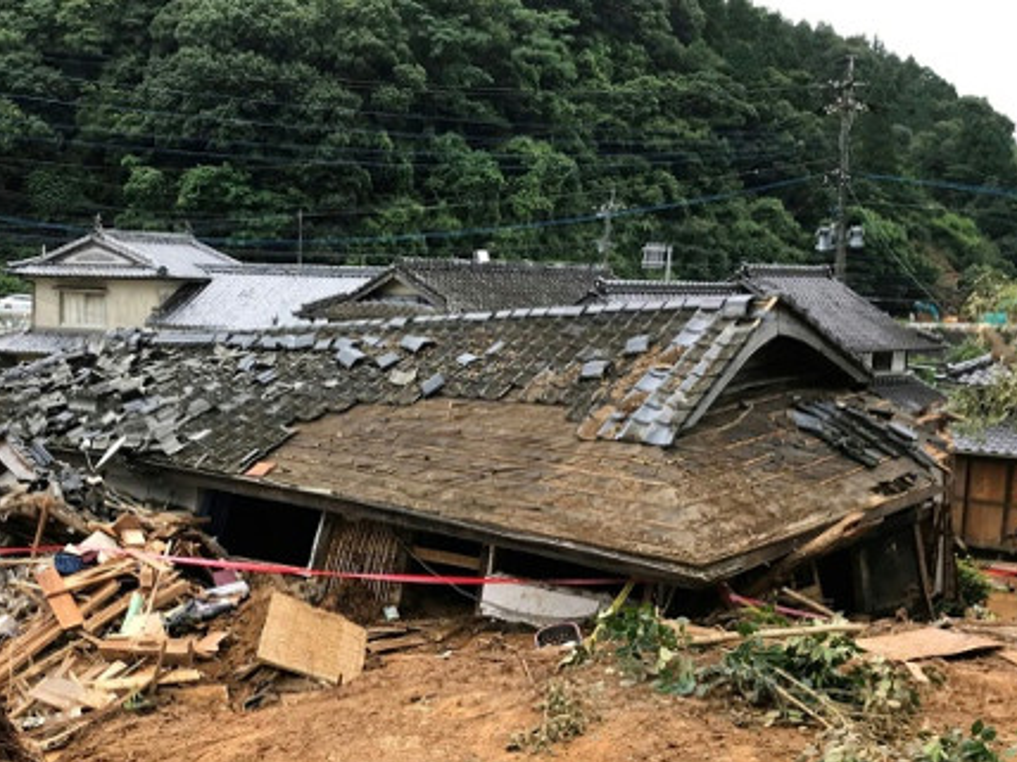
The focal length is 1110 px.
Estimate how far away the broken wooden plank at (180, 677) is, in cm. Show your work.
Edge pixels: (156, 682), (203, 673)
Real span ≈ 39.9 cm
Span in the image = √((203 − 156)² + (682 − 673)²) = 48 px
Distance from the camera = focal length × real span ÷ span in the image = 1110 × 39.9 ÷ 48 = 922.7 cm
